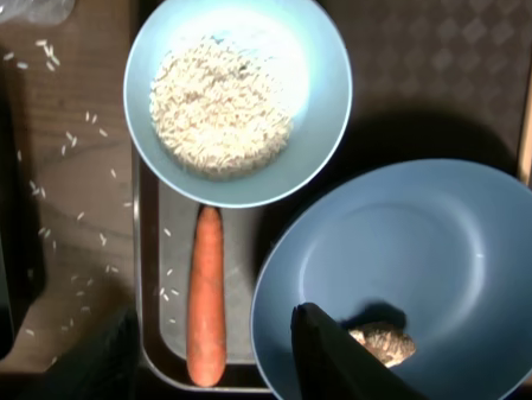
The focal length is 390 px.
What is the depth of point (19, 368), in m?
0.305
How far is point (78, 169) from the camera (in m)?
0.259
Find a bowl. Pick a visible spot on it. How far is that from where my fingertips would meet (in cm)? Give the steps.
Where the fingertips would meet: at (212, 322), depth ≈ 9.5 cm
Bowl: at (249, 8), depth ≈ 21.3 cm
Forward = object depth - fingertip depth = 21.3 - 9.5 = 11.8 cm
Right of the fingertips ≈ 1.9 cm
Down from the fingertips ≈ -13.2 cm
Straight-line distance = √(forward² + right² + down²) = √(11.8² + 1.9² + (-13.2)²) = 17.8 cm
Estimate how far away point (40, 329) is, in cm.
29.5
